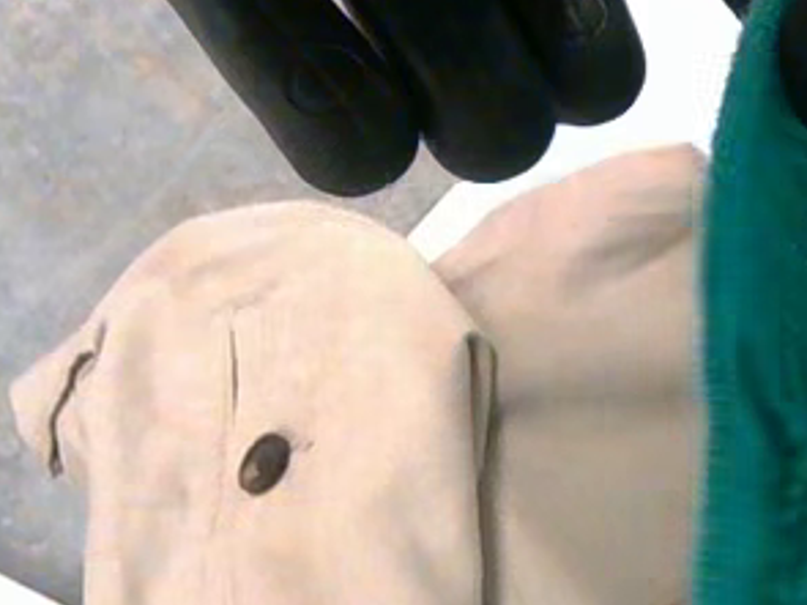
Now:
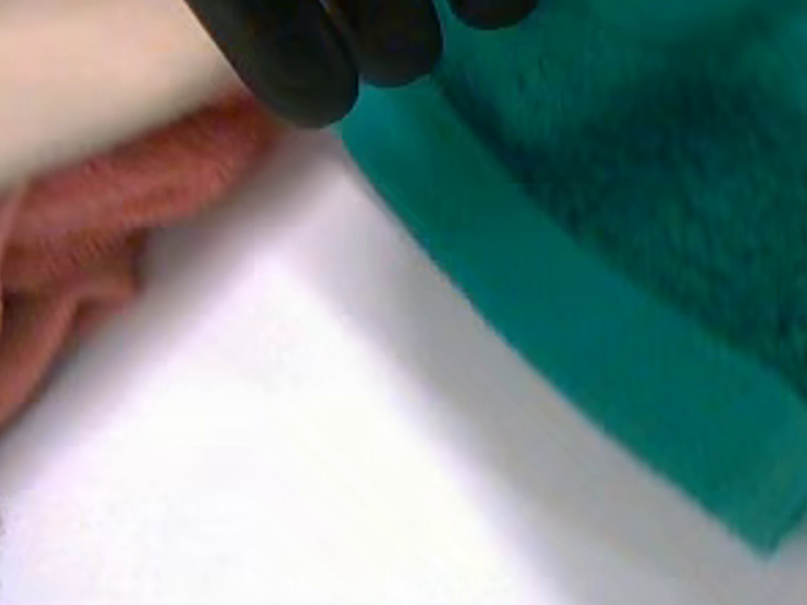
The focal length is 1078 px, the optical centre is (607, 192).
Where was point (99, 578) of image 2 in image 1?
out of view
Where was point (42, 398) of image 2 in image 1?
out of view
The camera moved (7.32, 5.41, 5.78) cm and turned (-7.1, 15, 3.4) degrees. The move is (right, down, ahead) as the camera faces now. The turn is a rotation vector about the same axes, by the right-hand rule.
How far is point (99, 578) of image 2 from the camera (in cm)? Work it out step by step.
In image 1: out of view, so can't triangulate
Depth ~ 20.2 cm
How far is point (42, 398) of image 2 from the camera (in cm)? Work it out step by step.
In image 1: out of view, so can't triangulate
Depth ~ 23.7 cm
